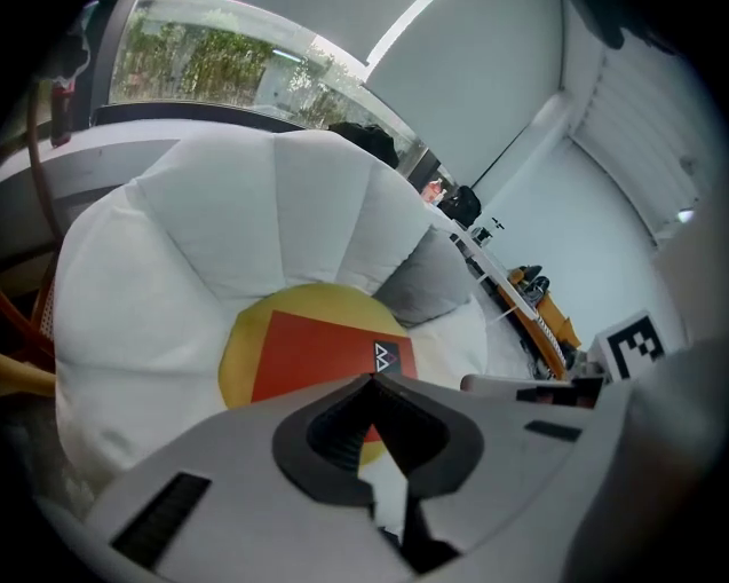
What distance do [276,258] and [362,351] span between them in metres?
0.24

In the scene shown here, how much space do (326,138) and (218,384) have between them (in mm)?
487

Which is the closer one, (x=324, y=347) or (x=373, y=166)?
(x=324, y=347)

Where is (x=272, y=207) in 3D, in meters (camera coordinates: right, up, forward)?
(-0.172, 0.156, 0.282)

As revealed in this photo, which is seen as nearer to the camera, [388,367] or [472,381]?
[472,381]

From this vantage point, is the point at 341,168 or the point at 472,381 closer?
the point at 472,381

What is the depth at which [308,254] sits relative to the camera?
358mm

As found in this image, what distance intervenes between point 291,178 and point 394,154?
54.4cm

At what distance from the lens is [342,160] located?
0.33m

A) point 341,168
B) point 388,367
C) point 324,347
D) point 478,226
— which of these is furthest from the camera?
point 478,226

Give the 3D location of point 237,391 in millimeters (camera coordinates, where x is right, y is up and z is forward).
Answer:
(-162, -128, 174)

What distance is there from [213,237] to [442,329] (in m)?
0.52

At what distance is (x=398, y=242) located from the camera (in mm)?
433

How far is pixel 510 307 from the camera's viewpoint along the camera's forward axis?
1792 millimetres

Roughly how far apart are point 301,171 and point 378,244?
239 mm

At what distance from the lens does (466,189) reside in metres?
1.37

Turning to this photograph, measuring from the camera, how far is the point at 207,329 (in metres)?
0.18

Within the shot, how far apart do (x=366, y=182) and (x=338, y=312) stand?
0.32 m

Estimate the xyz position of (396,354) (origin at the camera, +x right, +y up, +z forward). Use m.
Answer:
(0.055, -0.108, 0.283)

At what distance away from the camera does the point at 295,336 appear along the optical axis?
221mm

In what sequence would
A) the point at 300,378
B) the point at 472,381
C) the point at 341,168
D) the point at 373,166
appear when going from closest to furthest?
the point at 472,381
the point at 300,378
the point at 341,168
the point at 373,166

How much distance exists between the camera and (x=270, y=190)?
0.877 ft

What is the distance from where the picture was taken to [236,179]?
0.21 m
